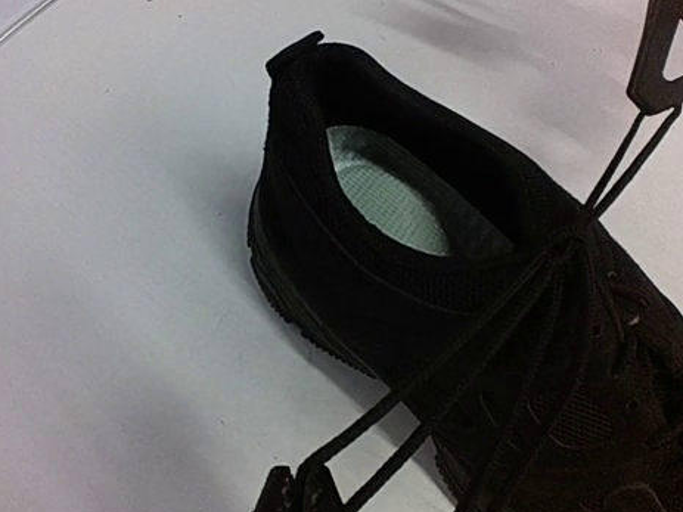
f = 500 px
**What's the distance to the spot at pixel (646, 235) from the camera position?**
9.4 inches

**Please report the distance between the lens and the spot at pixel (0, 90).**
12.3 inches

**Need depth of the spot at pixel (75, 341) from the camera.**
8.9 inches

